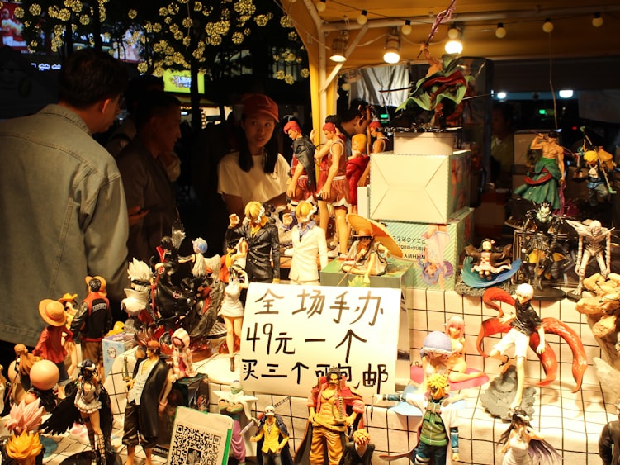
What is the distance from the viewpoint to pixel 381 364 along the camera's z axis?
2450 mm

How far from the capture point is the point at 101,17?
4.84 meters

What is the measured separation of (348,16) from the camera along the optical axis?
4.95m

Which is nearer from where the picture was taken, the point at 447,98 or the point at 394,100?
the point at 447,98

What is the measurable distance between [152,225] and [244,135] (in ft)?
3.48

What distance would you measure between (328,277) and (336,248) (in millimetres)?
958

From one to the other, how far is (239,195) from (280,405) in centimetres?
231

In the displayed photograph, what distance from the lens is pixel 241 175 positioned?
463cm

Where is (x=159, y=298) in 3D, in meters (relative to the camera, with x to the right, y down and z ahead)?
(-0.64, 0.28, 2.74)

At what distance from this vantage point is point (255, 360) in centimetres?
259

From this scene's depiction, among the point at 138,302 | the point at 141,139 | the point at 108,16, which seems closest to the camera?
the point at 138,302

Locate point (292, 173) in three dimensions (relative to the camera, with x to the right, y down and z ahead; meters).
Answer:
(-0.12, -0.39, 4.31)

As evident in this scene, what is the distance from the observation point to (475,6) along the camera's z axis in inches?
180

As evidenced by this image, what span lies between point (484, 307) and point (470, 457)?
738 mm

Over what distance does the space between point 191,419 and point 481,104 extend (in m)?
3.65

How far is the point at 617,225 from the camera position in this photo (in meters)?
3.62

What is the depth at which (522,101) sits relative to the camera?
6.79 m

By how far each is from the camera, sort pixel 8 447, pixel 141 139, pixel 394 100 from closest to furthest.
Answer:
pixel 8 447, pixel 141 139, pixel 394 100

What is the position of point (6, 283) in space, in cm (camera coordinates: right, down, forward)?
(-128, 22, 271)

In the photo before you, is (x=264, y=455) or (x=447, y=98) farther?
(x=447, y=98)

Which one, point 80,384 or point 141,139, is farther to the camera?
point 141,139

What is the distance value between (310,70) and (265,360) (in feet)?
10.5

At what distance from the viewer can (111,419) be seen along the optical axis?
2.46 metres
